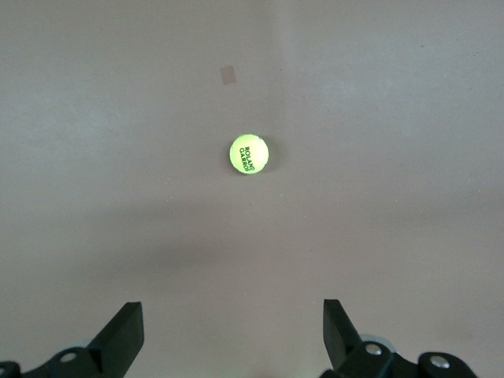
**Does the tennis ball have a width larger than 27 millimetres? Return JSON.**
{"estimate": true}

